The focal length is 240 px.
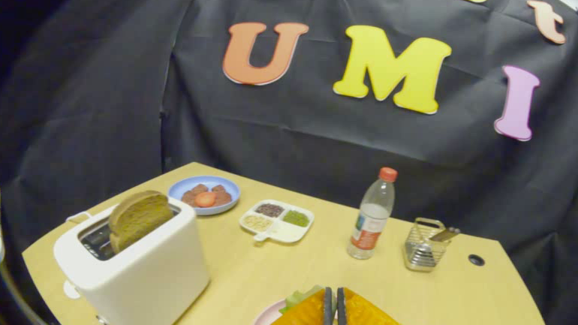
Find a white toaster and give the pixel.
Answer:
(136, 275)

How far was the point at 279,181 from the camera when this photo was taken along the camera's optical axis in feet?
2.951

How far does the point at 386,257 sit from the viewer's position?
479 mm

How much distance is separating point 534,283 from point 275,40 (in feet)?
4.988

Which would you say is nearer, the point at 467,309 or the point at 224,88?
the point at 467,309

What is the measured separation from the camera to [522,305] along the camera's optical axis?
241mm

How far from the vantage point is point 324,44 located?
74.2 centimetres

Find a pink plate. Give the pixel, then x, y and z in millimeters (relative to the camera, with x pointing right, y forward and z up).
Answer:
(265,319), at (-52, 285, -260)

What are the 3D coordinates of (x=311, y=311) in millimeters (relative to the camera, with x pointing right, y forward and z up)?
(7, 102, -87)

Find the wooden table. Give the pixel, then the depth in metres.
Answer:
(278, 270), 0.417 metres

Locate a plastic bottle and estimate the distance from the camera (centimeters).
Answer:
(372,215), 44.0 centimeters

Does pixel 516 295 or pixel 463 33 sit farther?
pixel 463 33

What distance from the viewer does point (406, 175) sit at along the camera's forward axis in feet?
2.480

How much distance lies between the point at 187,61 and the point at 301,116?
0.574m

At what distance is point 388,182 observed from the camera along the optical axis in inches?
16.75

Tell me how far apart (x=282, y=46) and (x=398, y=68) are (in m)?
0.413

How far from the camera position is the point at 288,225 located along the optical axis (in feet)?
1.824

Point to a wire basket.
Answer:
(425, 245)

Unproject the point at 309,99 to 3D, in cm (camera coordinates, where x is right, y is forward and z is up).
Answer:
(6.2, 80.4, 24.8)

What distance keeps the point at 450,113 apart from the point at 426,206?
1.296 feet

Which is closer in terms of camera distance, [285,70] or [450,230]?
[450,230]

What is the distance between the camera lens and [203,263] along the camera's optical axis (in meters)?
0.319
